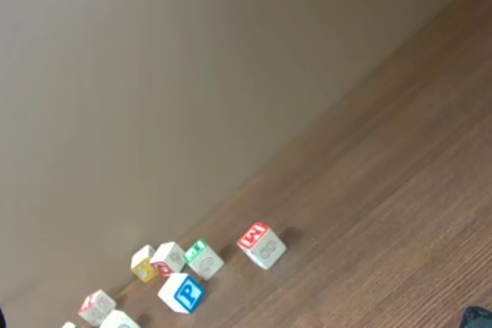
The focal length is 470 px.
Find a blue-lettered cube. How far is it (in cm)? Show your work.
Position in the image: (182, 292)
Opposite edges: (171, 309), (192, 277)
Apparent size = √((192 − 171)² + (309 − 277)²) = 38 px
True size ≈ 3.9 cm
Distance = focal length × true size / apparent size = 470 × 3.9 / 38 = 48.2 cm
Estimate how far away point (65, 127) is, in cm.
57.6
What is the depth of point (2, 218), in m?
0.580
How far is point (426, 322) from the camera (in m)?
0.298
